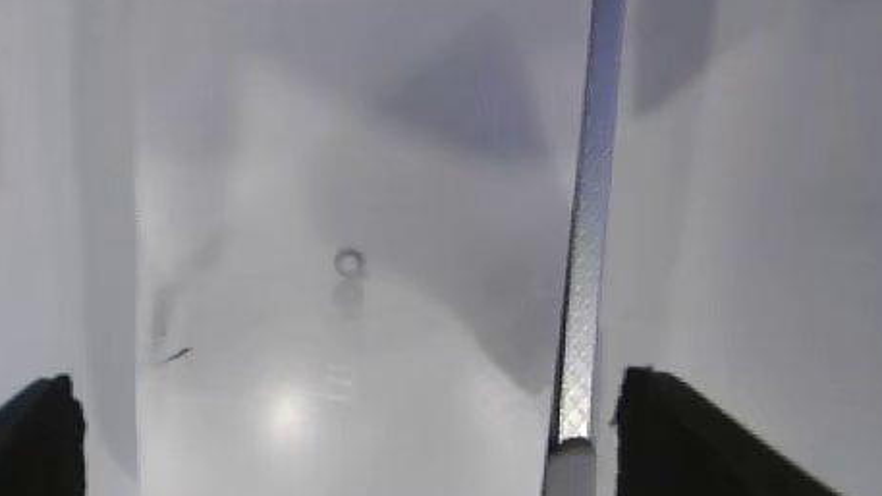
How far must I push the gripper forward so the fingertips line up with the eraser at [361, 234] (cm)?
Something like 1.8 centimetres.
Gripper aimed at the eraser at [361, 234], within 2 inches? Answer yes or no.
yes
